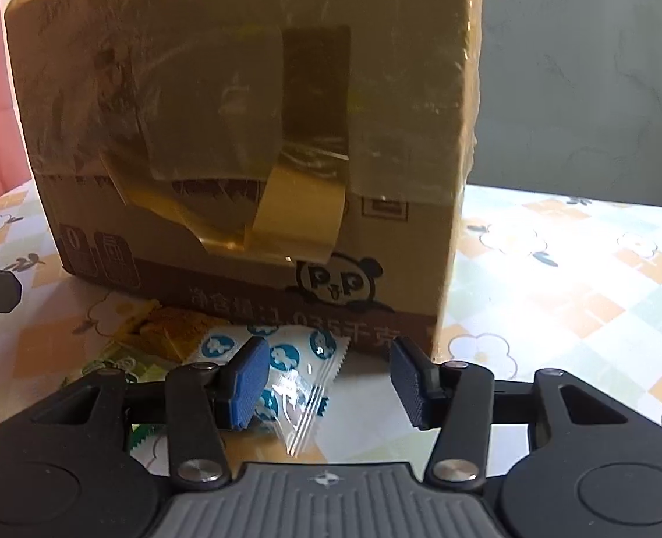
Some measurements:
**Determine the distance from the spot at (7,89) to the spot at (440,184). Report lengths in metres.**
0.652 meters

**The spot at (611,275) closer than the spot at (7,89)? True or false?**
True

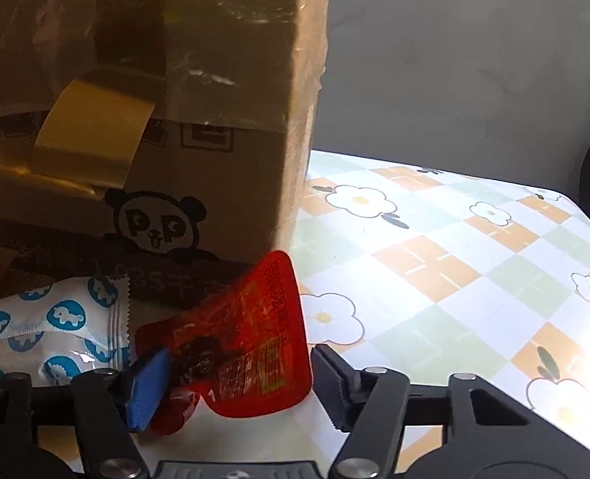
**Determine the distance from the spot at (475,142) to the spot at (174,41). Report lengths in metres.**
1.510 meters

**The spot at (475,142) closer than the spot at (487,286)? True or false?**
False

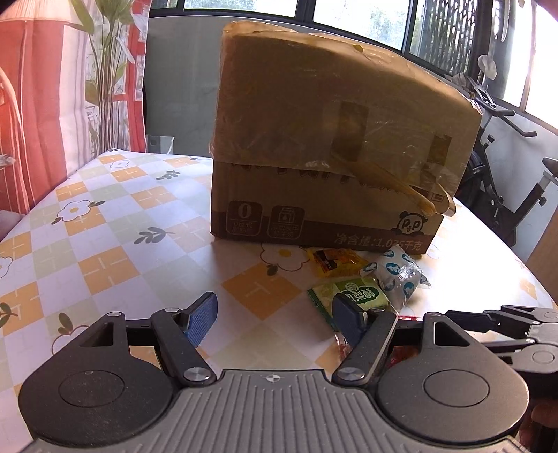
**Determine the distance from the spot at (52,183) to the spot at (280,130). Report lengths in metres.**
0.447 meters

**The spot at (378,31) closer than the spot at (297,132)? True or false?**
False

